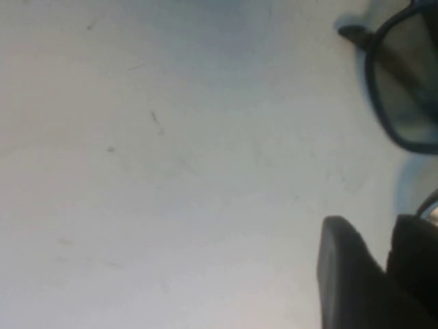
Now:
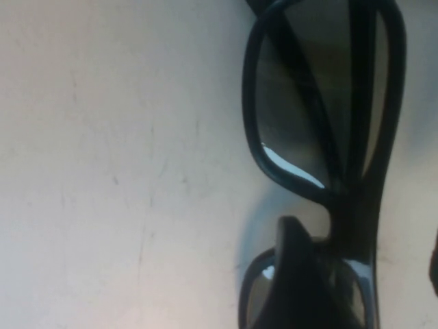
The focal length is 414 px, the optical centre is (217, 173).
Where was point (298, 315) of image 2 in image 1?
on the gripper
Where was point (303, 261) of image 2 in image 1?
on the gripper
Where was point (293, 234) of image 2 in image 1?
on the gripper
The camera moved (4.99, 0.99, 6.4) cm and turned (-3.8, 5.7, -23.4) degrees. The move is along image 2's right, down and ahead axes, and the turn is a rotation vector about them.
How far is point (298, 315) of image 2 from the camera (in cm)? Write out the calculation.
Same point in image 1: it moves with the camera, so can't triangulate
Depth by eye ≈ 6.0 cm
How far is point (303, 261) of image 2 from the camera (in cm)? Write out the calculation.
Same point in image 1: it moves with the camera, so can't triangulate
Depth by eye ≈ 8.8 cm
